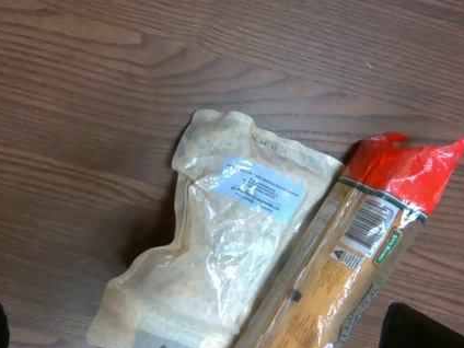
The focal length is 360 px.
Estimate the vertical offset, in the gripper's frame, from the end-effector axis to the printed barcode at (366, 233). Down by 7.1 centimeters
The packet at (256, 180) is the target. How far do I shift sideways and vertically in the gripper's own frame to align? Right by 5.4 centimeters / down by 4.0 centimeters
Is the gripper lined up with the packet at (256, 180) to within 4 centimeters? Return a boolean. False
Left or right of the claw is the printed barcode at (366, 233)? right
